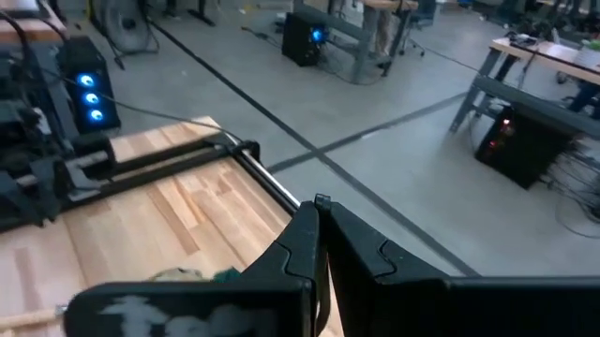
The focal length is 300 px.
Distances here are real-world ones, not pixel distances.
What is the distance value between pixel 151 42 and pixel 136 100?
1.25 m

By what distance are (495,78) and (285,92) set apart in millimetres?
1873

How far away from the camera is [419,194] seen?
6.856 ft

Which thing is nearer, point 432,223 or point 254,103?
point 432,223

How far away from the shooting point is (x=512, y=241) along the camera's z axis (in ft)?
6.14

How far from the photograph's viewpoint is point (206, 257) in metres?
0.52

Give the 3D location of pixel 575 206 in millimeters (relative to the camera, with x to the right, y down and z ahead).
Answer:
(2054, 298, 2247)

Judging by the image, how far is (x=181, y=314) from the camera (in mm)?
37

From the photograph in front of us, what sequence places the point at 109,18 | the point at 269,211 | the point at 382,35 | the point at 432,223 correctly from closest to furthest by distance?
1. the point at 269,211
2. the point at 432,223
3. the point at 109,18
4. the point at 382,35

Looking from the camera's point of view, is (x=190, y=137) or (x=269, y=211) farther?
(x=190, y=137)

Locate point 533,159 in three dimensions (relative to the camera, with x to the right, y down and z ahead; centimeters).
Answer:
(174.5, -5.0, 224.4)

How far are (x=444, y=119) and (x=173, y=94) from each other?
2.57 m

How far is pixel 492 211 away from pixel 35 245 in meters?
2.37

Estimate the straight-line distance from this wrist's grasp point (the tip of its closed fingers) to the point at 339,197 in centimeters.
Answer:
184.9

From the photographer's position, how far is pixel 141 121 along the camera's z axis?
7.373 ft

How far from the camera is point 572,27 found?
2.68 meters

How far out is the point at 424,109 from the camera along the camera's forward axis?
3.15 meters

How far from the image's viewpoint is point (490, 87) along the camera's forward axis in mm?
2473

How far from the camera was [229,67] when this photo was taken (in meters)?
3.18

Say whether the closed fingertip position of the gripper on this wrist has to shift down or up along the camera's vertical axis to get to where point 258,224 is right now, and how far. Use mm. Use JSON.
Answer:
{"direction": "down", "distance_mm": 94}

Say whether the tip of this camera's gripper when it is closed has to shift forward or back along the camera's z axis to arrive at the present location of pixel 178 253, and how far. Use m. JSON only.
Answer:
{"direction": "forward", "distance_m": 0.411}

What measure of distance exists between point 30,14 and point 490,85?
2.92 m

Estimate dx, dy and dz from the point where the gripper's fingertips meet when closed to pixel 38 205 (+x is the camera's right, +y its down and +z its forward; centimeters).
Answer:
(-30.1, 2.5, 22.9)

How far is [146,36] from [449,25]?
5538 mm

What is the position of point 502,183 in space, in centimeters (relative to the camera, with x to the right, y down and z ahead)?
(157.4, 12.9, 234.6)

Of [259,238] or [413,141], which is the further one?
[413,141]

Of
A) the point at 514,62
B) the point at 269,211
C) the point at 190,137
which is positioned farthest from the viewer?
the point at 514,62
